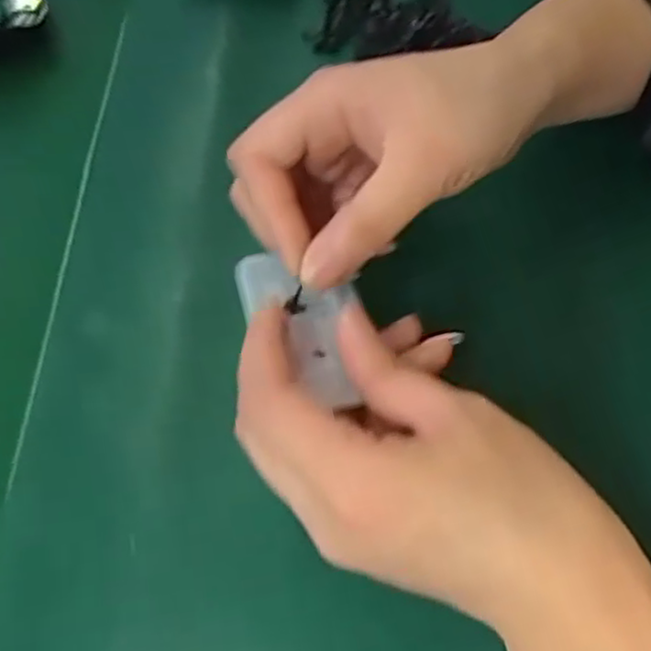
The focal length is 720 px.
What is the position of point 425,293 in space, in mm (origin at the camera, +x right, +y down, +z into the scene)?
(44, -14, 307)

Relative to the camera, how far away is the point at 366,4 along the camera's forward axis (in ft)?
1.21

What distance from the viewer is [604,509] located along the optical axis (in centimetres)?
20.5

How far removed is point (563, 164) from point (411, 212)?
0.09 m

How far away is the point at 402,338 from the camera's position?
26.7 centimetres

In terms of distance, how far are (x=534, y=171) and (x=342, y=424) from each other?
14.9 cm

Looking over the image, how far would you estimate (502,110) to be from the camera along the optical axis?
241 mm

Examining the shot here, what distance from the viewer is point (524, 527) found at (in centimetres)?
19.9

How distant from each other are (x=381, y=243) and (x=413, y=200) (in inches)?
0.72

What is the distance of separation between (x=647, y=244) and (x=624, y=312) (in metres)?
0.03

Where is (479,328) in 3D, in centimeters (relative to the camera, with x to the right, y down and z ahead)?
(6.9, 0.1, 31.2)

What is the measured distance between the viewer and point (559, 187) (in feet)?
0.95

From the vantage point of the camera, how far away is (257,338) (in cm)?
23.6

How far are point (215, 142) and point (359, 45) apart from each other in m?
0.09

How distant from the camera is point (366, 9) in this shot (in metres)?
0.37

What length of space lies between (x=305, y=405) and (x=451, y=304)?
0.12 meters

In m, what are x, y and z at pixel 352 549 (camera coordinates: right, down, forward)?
(0.009, 0.061, 0.209)

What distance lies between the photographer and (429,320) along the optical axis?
311mm
